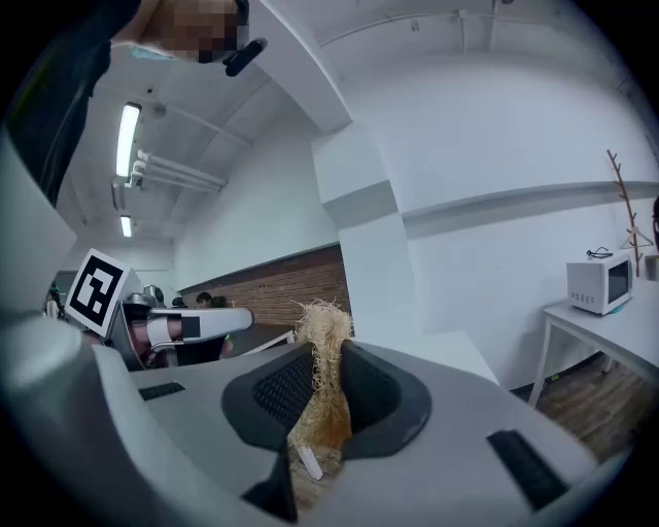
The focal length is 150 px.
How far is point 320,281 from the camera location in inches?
50.42

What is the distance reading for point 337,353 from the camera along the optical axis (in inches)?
3.53

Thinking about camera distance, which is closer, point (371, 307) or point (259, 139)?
point (371, 307)

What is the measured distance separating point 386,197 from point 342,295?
0.768 m

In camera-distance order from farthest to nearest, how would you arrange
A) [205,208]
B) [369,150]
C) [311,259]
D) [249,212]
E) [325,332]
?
[205,208] > [249,212] > [311,259] > [369,150] > [325,332]

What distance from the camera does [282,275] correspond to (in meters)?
1.483

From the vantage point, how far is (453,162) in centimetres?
67.3

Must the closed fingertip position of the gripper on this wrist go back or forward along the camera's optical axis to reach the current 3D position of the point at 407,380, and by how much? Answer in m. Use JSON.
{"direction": "back", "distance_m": 0.050}

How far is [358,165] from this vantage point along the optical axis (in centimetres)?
77.4

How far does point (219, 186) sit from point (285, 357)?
2.742 metres

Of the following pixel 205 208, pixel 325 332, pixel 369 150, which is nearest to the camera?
pixel 325 332

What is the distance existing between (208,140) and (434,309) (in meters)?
2.907

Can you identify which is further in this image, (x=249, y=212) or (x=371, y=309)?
(x=249, y=212)

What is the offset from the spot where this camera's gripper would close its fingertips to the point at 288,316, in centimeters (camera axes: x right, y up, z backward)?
(-40.4, -47.7, -133.8)

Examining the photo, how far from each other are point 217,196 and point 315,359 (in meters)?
2.770

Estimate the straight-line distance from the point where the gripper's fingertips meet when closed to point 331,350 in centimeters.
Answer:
1.9

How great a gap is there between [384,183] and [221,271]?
210.8cm

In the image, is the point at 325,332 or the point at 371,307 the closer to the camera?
the point at 325,332

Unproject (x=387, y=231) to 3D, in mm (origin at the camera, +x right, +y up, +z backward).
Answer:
(323, 178, -848)

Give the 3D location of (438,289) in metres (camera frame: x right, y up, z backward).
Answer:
(0.668, -0.171, -0.852)

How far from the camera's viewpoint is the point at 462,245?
783mm

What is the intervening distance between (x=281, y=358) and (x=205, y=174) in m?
2.607

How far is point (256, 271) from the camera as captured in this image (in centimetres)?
167.9

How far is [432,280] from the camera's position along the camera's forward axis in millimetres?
869

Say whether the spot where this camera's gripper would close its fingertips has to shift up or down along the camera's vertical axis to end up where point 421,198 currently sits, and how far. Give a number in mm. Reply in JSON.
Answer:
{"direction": "up", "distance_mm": 418}

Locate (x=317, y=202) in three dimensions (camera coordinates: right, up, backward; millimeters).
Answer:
(-101, 459, -1139)

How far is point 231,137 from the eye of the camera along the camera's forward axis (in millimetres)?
1417
